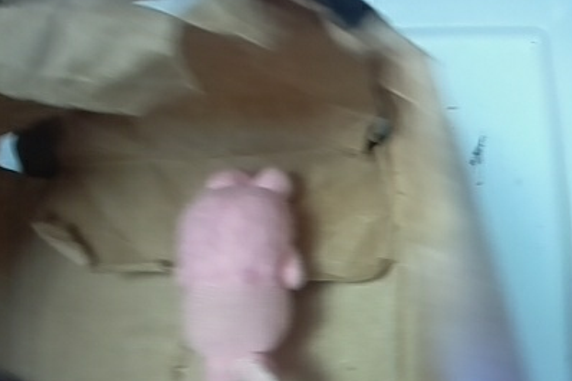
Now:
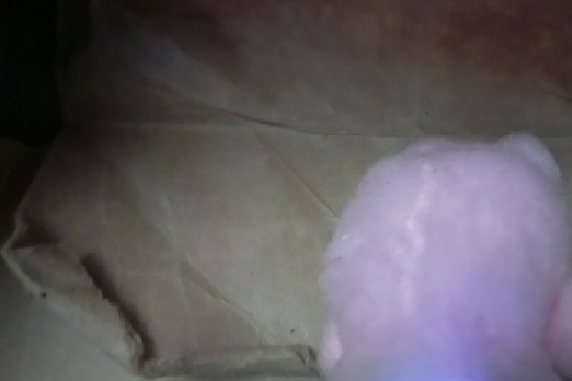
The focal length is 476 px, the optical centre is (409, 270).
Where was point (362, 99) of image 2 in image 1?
[200, 139]
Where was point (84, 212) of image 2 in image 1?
[70, 207]
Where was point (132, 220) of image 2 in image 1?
[92, 210]
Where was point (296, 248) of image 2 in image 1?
[165, 218]
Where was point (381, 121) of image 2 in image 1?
[211, 150]
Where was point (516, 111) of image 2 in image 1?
[280, 139]
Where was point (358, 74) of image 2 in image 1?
[196, 127]
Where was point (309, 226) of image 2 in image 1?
[172, 207]
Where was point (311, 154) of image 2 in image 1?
[175, 170]
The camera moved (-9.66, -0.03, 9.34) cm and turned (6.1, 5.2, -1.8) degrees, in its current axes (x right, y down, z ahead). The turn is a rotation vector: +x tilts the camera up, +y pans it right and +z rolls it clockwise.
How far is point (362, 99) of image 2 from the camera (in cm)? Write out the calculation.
Match in image 1: (200, 139)
Lens distortion: small
With the camera's turn undone = (200, 139) rotated by (-6.1, -5.2, 1.8) degrees = (156, 180)
Parallax in x = 156 - 362 = -206 px
Pixels from centre = 156 - 409 = -253 px
Depth = (focal length × move right - pixels from centre × move ahead) / parallax = (476 × (-9.66) - (-253) × 9.34) / (-206) = (-4598.16 - (-2363.02)) / (-206) = -2235.14 / (-206) = 10.9 cm
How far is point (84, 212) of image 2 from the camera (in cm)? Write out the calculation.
Match in image 1: (70, 207)
Lens distortion: too large to triangulate
Depth by eye ≈ 8.2 cm
